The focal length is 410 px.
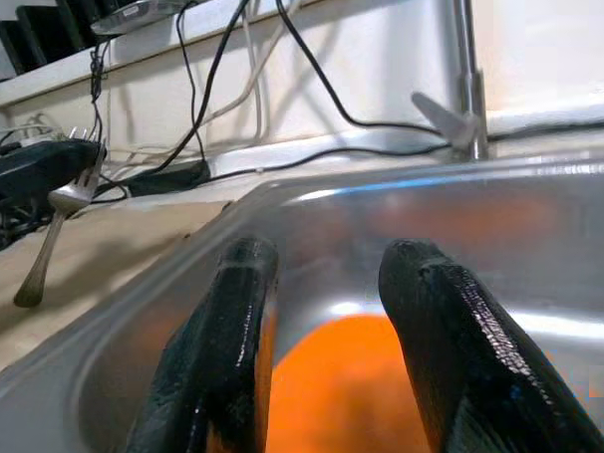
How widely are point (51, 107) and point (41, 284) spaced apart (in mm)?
548

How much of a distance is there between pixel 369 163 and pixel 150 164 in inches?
16.04

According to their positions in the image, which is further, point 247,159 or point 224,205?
point 247,159

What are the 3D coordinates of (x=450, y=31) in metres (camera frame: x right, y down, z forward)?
(0.163, -0.215, 0.437)

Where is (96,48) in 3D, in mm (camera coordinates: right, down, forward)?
(-318, -276, 613)

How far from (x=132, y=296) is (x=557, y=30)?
0.477 m

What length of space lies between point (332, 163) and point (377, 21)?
0.180 m

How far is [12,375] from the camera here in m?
0.266

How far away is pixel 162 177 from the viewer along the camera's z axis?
627mm

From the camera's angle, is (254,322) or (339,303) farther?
(339,303)

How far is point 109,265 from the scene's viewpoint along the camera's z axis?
0.414 m

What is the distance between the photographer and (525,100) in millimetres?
439

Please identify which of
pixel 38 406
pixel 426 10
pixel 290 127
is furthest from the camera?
pixel 290 127

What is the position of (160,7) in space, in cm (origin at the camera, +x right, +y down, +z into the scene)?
(-18.3, -28.4, 51.2)

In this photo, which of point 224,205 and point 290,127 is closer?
point 224,205

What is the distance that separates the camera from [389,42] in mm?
466

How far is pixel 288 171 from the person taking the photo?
0.564m

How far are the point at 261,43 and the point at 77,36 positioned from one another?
1.361ft

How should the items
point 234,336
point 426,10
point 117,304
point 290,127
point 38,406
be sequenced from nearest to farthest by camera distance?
point 234,336 < point 38,406 < point 117,304 < point 426,10 < point 290,127

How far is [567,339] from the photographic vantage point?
15.67 inches

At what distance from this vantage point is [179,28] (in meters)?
0.534

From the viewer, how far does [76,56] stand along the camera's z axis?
64.3 cm

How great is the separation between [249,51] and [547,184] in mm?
389
